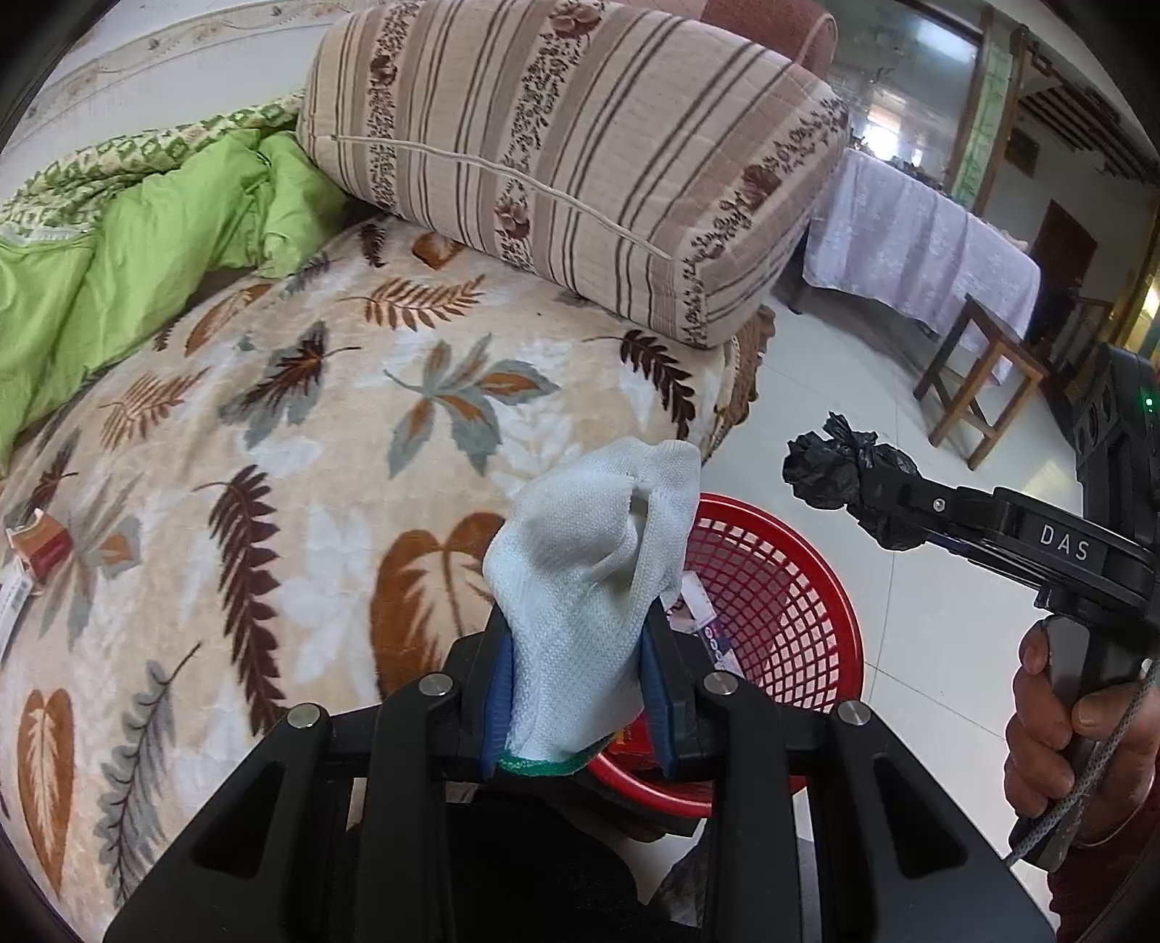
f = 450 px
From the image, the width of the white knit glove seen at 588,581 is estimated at 4 centimetres.
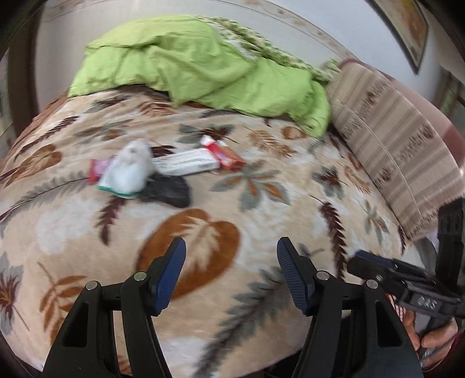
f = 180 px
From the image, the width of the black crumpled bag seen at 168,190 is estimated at 4 centimetres.
